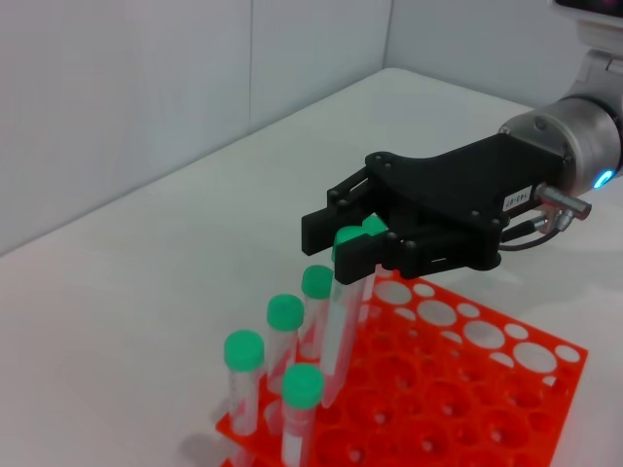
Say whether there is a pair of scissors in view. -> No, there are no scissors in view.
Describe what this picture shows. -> A black robotic gripper holds a green-capped clear tube above a red rack with round holes, with more green-capped tubes standing in it on a white surface.
Tell me the distance between the point at x=255, y=353 and the rack at x=467, y=390. [m] -> 0.161
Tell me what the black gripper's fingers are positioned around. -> The gripper's fingers are around a tube with a green top.
